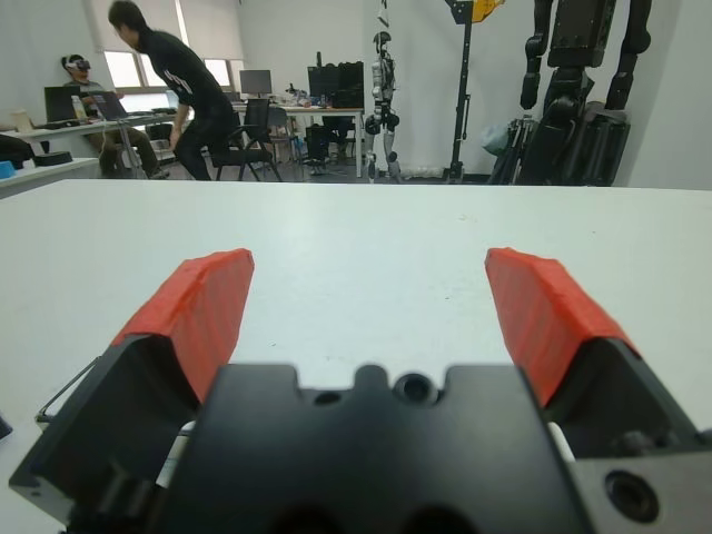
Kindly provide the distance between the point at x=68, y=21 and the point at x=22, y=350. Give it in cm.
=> Approximately 424.9 centimeters.
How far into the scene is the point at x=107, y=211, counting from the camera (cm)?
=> I'd estimate 54.4 centimeters.
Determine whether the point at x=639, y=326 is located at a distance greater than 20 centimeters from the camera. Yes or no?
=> Yes.
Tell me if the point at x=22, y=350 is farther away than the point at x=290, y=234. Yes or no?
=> No.
